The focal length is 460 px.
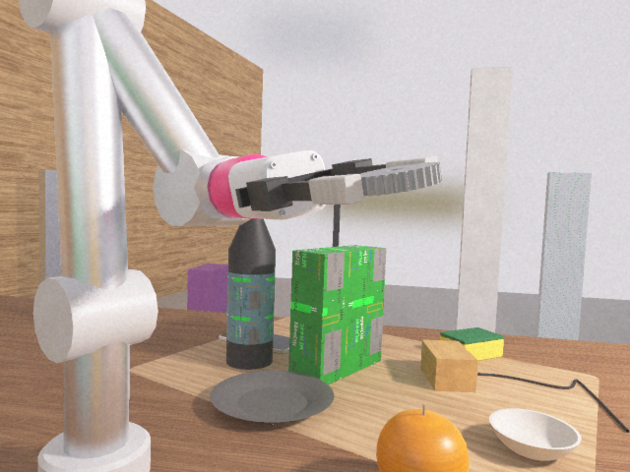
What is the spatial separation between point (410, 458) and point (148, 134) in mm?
366

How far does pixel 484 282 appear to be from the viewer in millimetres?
2069

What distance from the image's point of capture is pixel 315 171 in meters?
0.324

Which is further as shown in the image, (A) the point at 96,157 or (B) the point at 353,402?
(B) the point at 353,402

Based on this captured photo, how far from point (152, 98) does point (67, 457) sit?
1.065 ft

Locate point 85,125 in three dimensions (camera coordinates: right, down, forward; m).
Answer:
(-0.195, -0.094, 0.389)

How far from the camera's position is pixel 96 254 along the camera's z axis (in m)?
0.393

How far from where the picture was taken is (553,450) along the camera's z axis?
462 mm

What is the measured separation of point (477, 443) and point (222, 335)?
0.500m

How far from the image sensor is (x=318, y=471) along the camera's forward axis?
45.3cm

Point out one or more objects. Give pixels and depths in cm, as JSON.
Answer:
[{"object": "box", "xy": [336, 311], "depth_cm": 66.9}, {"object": "plate", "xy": [272, 396], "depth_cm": 61.2}, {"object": "block", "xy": [449, 366], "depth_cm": 65.7}, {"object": "sponge", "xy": [477, 341], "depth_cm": 79.1}]

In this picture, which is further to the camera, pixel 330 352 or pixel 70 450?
pixel 330 352

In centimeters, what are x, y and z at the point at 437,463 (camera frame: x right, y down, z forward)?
(10.2, 18.9, 38.0)

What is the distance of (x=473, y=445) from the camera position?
0.512 meters

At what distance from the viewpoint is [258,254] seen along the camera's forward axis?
0.707 metres

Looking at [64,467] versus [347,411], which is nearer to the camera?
[64,467]

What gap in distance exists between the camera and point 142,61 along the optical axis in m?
0.408

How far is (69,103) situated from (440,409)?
1.795 feet
